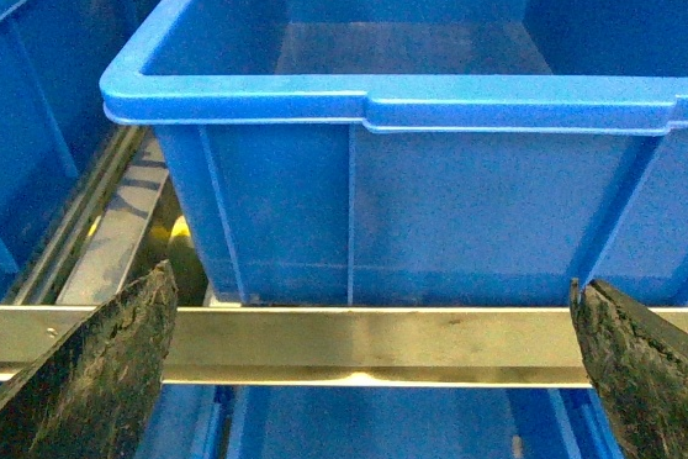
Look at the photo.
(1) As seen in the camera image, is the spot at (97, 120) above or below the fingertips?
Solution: In the camera image, the spot at (97, 120) is above the fingertips.
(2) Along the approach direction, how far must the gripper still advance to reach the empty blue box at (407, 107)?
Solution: The empty blue box at (407, 107) is 10.1 cm ahead.
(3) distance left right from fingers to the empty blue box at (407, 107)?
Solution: Roughly 2.0 cm right for the empty blue box at (407, 107).
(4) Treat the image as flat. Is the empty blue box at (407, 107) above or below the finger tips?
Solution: In the image, the empty blue box at (407, 107) is above the finger tips.
